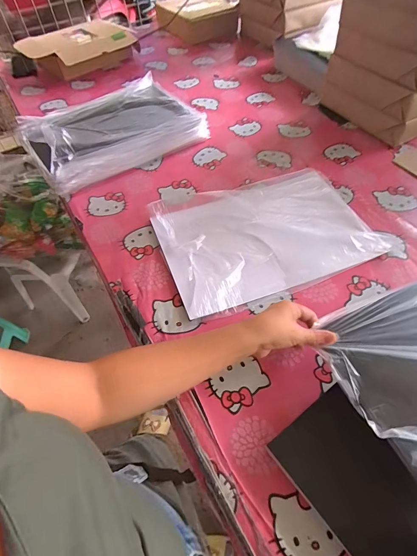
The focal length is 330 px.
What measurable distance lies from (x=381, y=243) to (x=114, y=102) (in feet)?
2.426

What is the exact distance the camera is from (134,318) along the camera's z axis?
1.744ft

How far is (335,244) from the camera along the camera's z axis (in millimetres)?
582

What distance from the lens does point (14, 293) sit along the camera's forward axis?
5.066 feet

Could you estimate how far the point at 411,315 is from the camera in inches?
16.90

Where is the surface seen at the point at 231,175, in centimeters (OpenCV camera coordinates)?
(5.2, -23.3, 74.2)

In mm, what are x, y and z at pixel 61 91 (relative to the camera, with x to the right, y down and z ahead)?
(-456, -577, 1014)

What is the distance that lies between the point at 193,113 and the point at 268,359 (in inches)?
25.29

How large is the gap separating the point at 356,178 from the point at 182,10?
2.817 ft

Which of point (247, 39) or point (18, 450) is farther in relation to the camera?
point (247, 39)

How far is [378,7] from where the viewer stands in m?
0.665

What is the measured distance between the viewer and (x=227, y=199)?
0.683 m

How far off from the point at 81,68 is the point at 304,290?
1032 millimetres

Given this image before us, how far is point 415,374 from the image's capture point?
1.246ft

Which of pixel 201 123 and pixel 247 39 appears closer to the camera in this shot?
pixel 201 123

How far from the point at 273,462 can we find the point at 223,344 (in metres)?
0.159

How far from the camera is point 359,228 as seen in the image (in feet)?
1.982

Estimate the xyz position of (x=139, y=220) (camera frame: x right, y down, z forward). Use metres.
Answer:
(-0.139, -0.116, 0.661)

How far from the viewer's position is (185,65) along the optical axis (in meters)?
1.073

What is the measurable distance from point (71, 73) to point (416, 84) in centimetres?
100.5

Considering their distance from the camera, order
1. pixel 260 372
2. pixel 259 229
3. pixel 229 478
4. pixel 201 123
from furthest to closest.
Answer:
pixel 201 123
pixel 259 229
pixel 260 372
pixel 229 478

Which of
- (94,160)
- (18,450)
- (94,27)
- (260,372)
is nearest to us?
(18,450)

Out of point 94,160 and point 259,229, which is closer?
point 259,229
